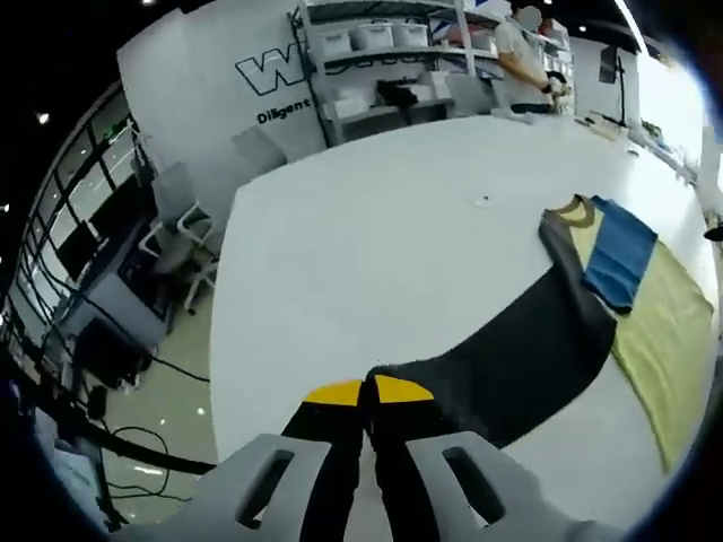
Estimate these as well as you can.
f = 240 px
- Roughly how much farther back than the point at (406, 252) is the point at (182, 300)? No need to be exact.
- Around 128 centimetres
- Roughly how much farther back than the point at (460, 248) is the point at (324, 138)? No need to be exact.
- Around 185 centimetres
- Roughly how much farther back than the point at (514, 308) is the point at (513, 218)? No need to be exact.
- Around 10 centimetres
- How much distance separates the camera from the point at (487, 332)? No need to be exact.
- Around 20 centimetres
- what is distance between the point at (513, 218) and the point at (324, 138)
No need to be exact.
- Around 232 centimetres
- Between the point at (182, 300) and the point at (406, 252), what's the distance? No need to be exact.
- Around 209 centimetres
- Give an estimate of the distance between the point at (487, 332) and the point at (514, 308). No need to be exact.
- Around 4 centimetres
